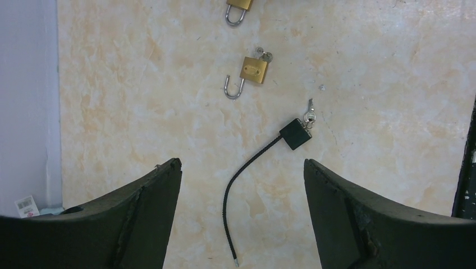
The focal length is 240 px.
### From the fingertips, how far forward (along the gripper axis) is the brass padlock at (253, 68)? Reply in plain English.
About 8.3 in along the axis.

### do i go right to grab the brass padlock at (253, 68)?
yes

